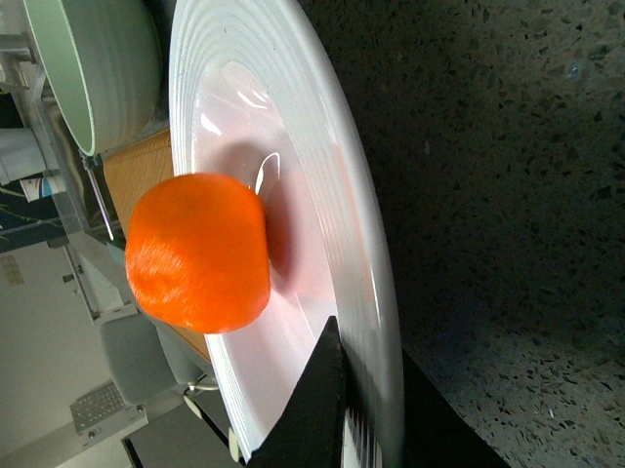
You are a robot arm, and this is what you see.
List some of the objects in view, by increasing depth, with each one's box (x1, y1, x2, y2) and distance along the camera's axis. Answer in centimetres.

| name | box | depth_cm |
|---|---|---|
| orange ball | [126, 174, 271, 333] | 14.6 |
| light green bowl | [24, 0, 161, 156] | 20.9 |

